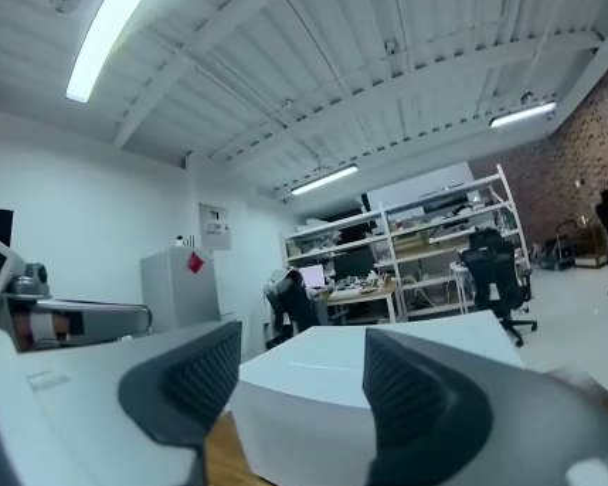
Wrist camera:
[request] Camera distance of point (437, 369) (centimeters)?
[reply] 6.0 cm or so.
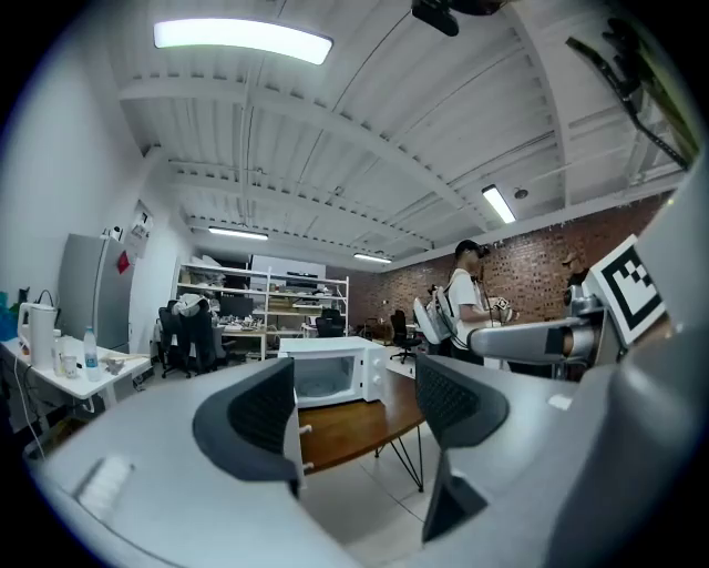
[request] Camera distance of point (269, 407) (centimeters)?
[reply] 6.9 cm or so.
